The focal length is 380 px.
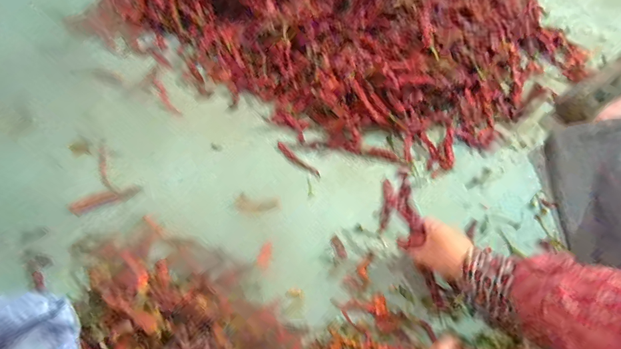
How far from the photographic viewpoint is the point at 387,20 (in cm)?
70.0

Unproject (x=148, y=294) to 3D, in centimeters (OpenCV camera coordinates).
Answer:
(-20.3, 15.1, 47.0)

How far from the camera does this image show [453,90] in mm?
666

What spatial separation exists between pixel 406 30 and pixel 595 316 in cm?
54.6

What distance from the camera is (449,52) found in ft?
2.239

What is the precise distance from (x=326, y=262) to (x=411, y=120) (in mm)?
294

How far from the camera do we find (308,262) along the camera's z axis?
53.9cm

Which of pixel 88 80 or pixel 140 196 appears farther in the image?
pixel 88 80

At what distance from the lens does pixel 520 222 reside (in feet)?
1.887

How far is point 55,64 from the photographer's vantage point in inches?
29.35

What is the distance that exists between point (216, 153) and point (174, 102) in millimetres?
152

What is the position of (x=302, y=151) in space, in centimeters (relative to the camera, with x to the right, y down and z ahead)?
(-1.4, -4.0, 65.1)

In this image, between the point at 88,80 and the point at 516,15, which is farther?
the point at 516,15

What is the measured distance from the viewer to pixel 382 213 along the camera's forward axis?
58.3 cm

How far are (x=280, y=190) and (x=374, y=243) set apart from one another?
17.0 cm

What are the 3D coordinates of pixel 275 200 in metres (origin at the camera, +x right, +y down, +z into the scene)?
(-0.056, 0.042, 0.596)

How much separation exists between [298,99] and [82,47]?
478 millimetres

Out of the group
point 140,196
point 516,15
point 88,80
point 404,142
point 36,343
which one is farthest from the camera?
point 516,15

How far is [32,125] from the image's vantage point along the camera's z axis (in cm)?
66.8

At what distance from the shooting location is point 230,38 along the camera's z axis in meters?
0.771

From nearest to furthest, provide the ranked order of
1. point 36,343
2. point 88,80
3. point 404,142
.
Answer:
1. point 36,343
2. point 404,142
3. point 88,80

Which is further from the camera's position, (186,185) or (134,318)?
(186,185)

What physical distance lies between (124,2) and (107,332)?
713 millimetres
